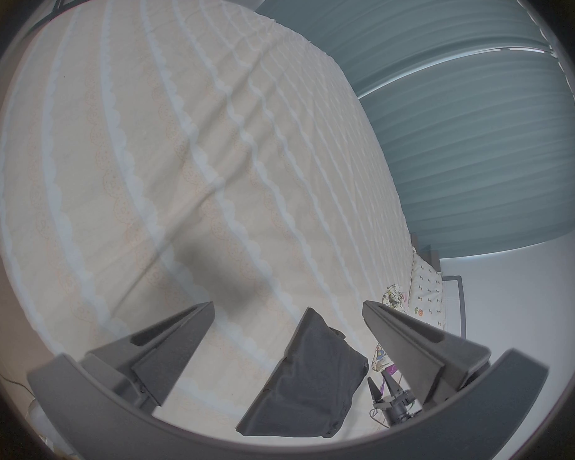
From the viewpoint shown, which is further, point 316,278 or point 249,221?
point 316,278

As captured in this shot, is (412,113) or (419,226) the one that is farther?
(419,226)

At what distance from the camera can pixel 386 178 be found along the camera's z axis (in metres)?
0.851

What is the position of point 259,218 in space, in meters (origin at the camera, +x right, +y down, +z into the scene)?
(-0.035, -0.014, 0.202)

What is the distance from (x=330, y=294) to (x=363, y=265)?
0.174 m

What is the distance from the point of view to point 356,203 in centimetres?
42.2

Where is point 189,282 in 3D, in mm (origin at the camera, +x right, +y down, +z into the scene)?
(-92, 50, 135)

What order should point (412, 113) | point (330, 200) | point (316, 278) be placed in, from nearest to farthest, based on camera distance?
point (316, 278)
point (330, 200)
point (412, 113)

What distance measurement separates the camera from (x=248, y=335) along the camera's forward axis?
0.549 ft

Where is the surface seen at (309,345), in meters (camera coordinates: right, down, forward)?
(0.032, 0.168, 0.204)

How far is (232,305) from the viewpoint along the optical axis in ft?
0.531

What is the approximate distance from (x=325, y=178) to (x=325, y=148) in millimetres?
89

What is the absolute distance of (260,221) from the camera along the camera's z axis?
20.2 centimetres

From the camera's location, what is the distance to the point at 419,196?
4.016ft

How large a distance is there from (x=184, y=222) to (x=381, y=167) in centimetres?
96.4

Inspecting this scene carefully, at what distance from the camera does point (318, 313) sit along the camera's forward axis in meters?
0.242

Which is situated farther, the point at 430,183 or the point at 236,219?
the point at 430,183

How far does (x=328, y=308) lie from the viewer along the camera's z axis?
276 millimetres

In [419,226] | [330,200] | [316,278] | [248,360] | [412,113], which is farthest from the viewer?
[419,226]

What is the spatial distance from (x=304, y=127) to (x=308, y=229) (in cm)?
22.0

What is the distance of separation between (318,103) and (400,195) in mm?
1374

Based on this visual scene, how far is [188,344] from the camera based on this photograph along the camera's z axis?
63 millimetres

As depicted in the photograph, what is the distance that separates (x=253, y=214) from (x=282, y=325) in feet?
0.504
